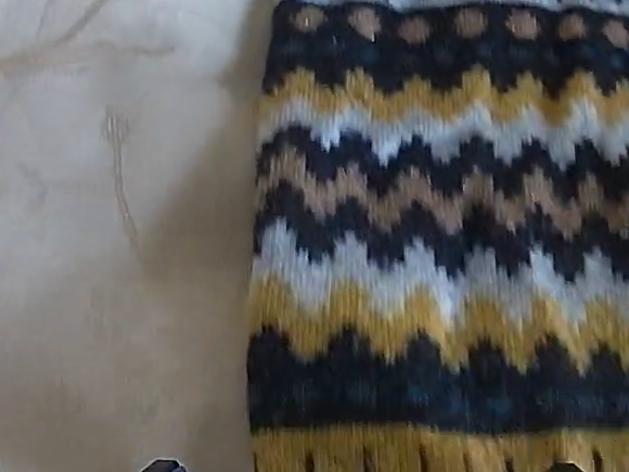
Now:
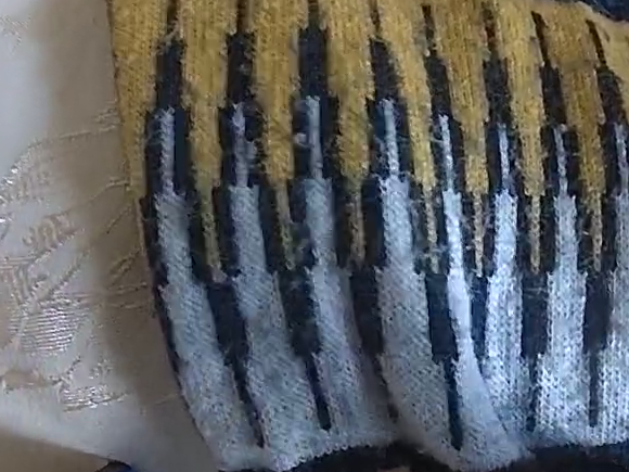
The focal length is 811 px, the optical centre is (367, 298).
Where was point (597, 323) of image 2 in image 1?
out of view
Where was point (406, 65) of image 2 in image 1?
out of view
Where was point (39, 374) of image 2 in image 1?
out of view
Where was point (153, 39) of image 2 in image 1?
out of view
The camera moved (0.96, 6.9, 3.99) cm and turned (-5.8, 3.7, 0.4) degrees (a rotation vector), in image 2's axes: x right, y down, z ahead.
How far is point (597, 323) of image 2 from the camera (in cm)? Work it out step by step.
Match in image 1: out of view, so can't triangulate
Estimated depth ≈ 12.9 cm
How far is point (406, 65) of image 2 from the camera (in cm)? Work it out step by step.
Match in image 1: out of view, so can't triangulate
Estimated depth ≈ 13.4 cm
